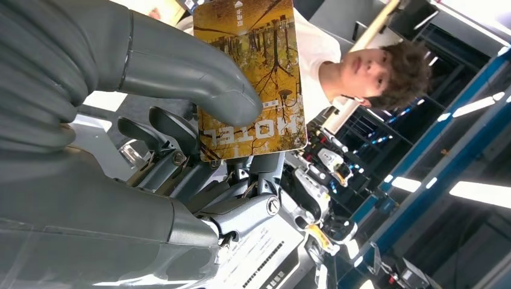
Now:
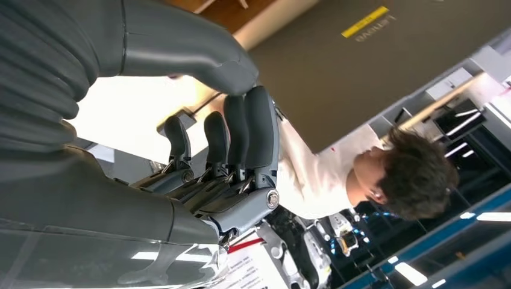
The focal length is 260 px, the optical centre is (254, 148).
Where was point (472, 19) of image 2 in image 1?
out of view
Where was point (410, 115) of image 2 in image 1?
[365, 27]
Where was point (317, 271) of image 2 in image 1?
[317, 200]
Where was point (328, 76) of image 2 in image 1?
out of view
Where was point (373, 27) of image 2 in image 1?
out of view
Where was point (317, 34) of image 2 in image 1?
out of view
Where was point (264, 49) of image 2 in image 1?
out of view
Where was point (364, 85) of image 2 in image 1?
out of view
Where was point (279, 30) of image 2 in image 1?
out of view
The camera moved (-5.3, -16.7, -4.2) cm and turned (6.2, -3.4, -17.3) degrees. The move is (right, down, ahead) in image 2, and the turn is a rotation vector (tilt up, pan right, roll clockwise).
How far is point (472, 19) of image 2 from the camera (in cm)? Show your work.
In image 1: out of view, so can't triangulate
Depth: about 30.7 cm
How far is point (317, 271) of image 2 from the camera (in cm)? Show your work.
In image 1: (317, 200)
Lens distortion: small
With the camera's turn undone = (317, 200) rotated by (-6.2, 3.4, 17.3) degrees = (312, 250)
Parallax in y = 250 - 271 = -21 px
Pixels from centre = 250 - 148 = 102 px
Depth = (focal length * move down - pixels from centre * move ahead) / parallax = (260 * (-16.7) - 102 * (-4.2)) / (-21) = (-4342 - (-428.4)) / (-21) = -3913.6 / (-21) = 186.4 cm
